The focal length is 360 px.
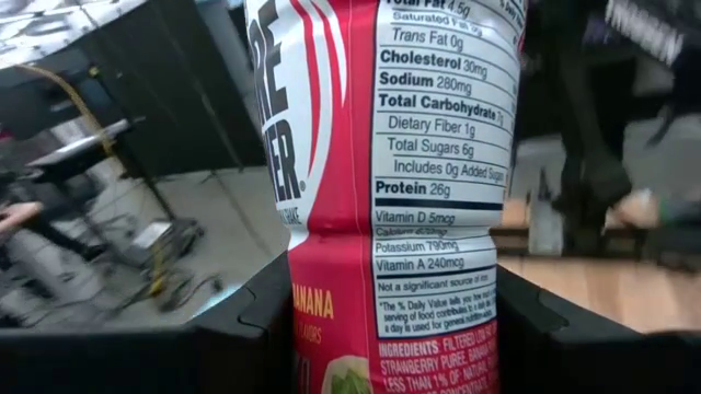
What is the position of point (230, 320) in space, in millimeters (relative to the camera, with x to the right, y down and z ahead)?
(-21, 20, 61)

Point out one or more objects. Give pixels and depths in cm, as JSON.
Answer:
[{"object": "shake bottle", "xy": [329, 339], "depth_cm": 6.5}]

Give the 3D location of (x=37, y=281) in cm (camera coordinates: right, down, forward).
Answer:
(-193.5, 49.5, 215.3)

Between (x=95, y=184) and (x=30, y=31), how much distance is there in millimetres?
1428

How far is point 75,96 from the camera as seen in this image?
244.6 centimetres

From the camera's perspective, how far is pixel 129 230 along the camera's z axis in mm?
3031

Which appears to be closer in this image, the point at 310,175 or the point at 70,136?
the point at 310,175

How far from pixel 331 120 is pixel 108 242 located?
10.658ft

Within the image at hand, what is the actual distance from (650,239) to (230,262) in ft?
7.671

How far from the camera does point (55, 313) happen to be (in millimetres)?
2225

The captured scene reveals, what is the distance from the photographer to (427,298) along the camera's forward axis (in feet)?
0.203

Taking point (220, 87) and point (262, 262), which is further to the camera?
point (220, 87)

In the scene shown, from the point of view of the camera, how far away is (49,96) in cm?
234.8

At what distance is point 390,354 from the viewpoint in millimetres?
62

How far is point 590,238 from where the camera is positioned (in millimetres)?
593

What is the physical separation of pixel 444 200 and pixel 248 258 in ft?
8.207

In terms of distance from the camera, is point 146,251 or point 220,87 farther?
point 220,87

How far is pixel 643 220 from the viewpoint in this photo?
58.4 cm
